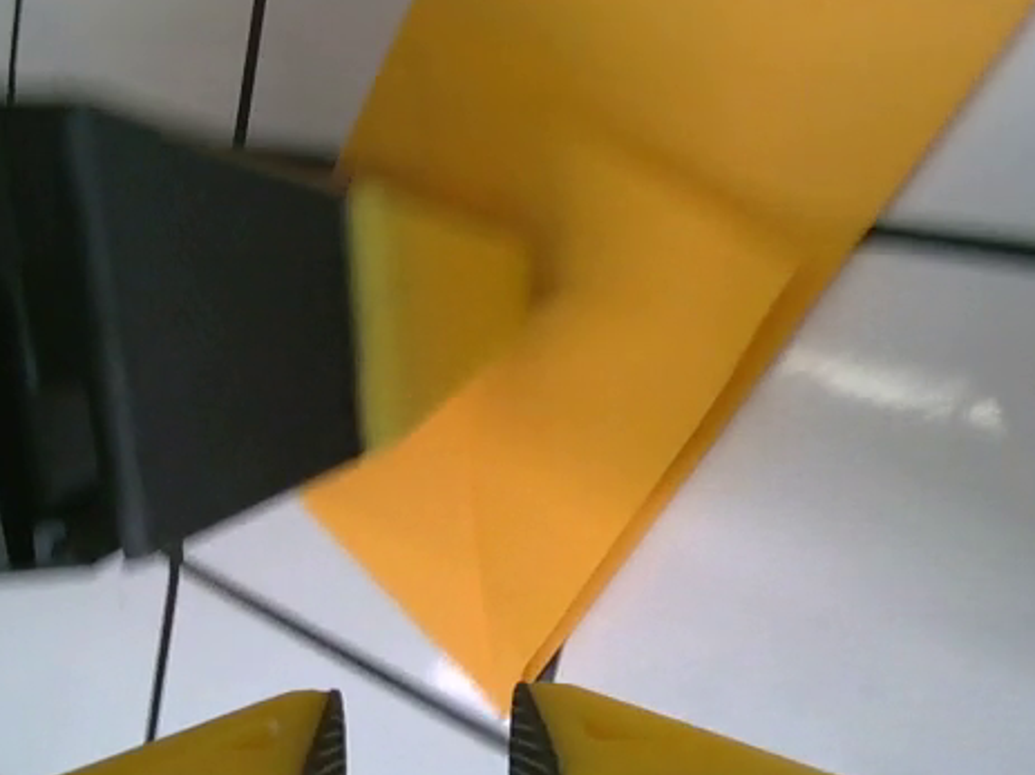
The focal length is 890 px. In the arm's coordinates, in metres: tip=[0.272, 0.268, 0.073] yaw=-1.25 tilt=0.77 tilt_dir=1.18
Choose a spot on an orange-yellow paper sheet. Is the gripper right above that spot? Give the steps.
Orange-yellow paper sheet: pixel (671, 68)
Going straight down, the gripper lands at: (659, 614)
Offset right in the picture ≈ 0.005 m
Offset up in the picture ≈ 0.089 m
Picture right, in the arm's axes = (cos(yaw), sin(yaw)) = (cos(-1.25), sin(-1.25)) = (0.315, -0.949)
Picture up, in the arm's axes = (-sin(yaw), cos(yaw)) = (0.949, 0.315)
Move = offset right × picture right + offset up × picture up = 0.005 × (0.315, -0.949) + 0.089 × (0.949, 0.315) = (0.086, 0.023) m
New position = tip + move = (0.272, 0.268) + (0.086, 0.023) = (0.358, 0.291) m
Length of the move = √(0.086² + 0.023²) = 0.089 m
Lined up (within 0.02 m)? 0.089 ≥ 0.02, so no
